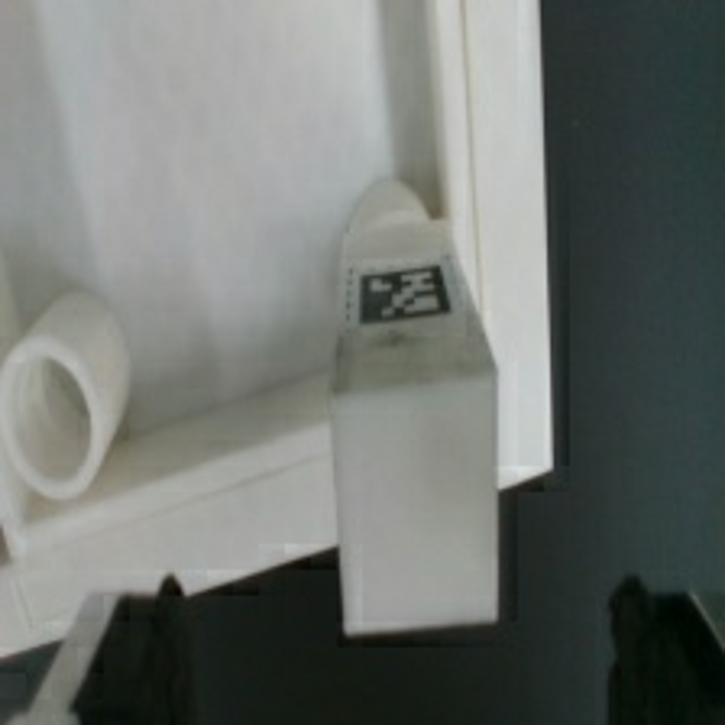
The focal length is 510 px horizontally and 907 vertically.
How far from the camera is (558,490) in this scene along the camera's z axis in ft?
0.702

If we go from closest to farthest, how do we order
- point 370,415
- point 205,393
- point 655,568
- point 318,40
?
1. point 370,415
2. point 318,40
3. point 205,393
4. point 655,568

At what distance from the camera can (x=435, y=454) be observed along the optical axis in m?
0.094

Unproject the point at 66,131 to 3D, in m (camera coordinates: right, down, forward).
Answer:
(-0.102, -0.043, 0.173)

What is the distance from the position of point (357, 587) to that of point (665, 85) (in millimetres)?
156

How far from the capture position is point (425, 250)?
0.137 meters

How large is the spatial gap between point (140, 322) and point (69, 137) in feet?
0.136

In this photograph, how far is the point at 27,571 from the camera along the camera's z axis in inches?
7.02

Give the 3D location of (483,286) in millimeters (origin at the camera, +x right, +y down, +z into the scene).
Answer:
(37, -13, 162)

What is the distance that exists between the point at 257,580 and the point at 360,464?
0.138 meters

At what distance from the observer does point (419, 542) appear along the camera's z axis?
0.098m

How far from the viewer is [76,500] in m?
0.177

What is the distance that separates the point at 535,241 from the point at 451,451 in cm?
8.1

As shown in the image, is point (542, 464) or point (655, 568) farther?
point (655, 568)

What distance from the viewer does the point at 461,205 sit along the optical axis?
0.158 metres

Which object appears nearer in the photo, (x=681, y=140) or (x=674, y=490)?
(x=681, y=140)

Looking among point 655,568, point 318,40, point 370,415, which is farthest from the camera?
point 655,568

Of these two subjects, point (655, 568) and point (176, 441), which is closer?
point (176, 441)

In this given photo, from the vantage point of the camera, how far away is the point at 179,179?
17.8 cm

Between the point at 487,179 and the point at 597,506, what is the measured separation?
109 mm

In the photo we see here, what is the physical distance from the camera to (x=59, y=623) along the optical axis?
0.183 m

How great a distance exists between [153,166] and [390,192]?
3.21 inches

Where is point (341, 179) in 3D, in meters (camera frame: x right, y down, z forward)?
(-0.009, -0.035, 0.180)
